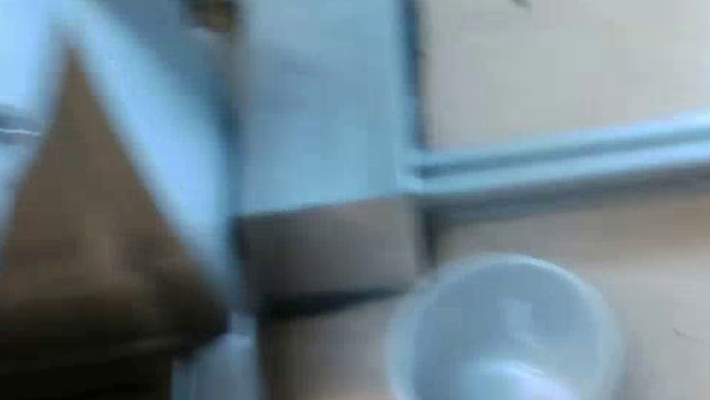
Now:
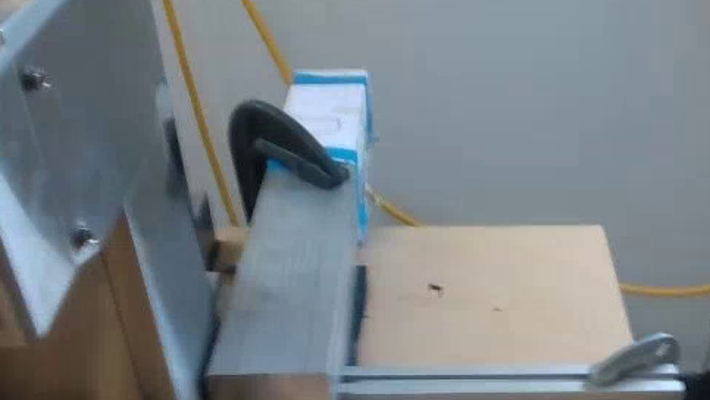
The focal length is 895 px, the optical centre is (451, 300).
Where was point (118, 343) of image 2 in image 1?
[103, 216]
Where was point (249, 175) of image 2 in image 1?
out of view
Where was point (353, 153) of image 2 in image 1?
out of view
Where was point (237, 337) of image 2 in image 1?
[267, 143]
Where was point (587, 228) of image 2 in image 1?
out of view
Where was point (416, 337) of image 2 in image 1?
[499, 78]
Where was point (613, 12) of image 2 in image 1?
out of view
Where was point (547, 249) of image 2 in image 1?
out of view
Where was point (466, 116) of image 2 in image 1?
out of view
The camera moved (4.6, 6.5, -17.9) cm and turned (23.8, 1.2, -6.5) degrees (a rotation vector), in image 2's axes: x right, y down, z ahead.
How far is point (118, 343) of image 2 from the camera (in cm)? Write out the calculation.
Same point in image 1: (103, 216)
Lens distortion: small
With the camera's turn undone = (103, 216) rotated by (-23.8, -1.2, 6.5) degrees = (57, 555)
Parallax in y = 555 - 343 = 212 px
Pixels from centre = 555 - 300 = 255 px
Depth = (focal length * move down - pixels from centre * move ahead) / parallax = (895 * 6.5 - 255 * (-17.9)) / 212 = (5817.5 - (-4564.5)) / 212 = 10382 / 212 = 49.0 cm
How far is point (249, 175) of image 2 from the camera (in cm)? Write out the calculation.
Same point in image 1: out of view, so can't triangulate
Estimated depth ~ 78.7 cm
